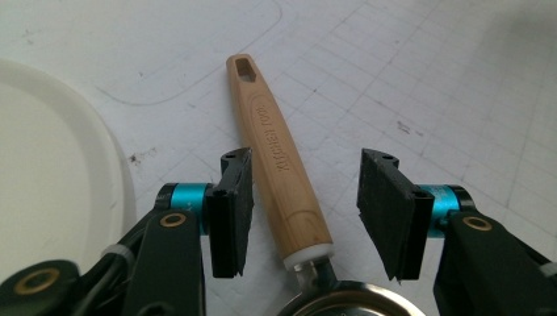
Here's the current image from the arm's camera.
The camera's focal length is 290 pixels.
Measured from the camera, is the spot at (x=193, y=54) farther than the handle seen at (x=279, y=163)?
yes
Tell me if the spot at (x=284, y=183) is nearer to the camera than 1.8 in.
no
Estimate the real-world distance between the spot at (x=193, y=54) and the handle seen at (x=279, y=163). I need it in inches.
Around 4.1 in, point to point.
Estimate depth: the spot at (x=234, y=188). I need it in inches.
2.9 in or so.
Which of the spot at (x=172, y=206) and the spot at (x=220, y=177) is at the greater distance from the camera?
The spot at (x=220, y=177) is the more distant one.
Check whether the distance from the camera to the spot at (x=122, y=71) exceeds 10 in.
no
